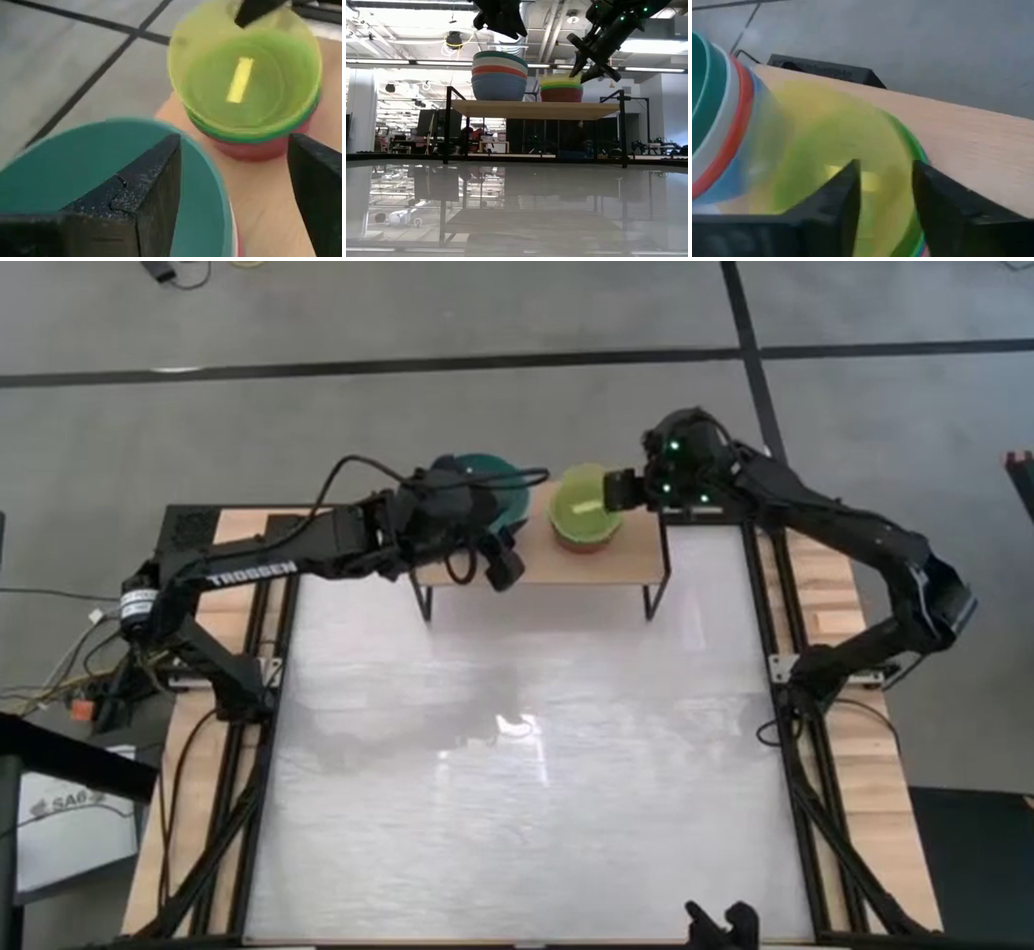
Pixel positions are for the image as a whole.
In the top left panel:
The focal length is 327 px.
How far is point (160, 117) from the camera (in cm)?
35.5
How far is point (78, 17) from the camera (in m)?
2.420
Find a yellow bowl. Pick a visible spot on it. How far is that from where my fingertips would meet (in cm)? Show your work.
Where the fingertips would meet: pixel (235, 149), depth ~ 11.0 cm
Yellow bowl: pixel (245, 81), depth ~ 26.8 cm
Forward = object depth - fingertip depth = 26.8 - 11.0 = 15.8 cm
Right of the fingertips ~ 2.3 cm
Down from the fingertips ~ -2.8 cm
Total distance = sqrt(forward**2 + right**2 + down**2) = sqrt(15.8**2 + 2.3**2 + (-2.8)**2) = 16.2 cm
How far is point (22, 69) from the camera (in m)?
2.164
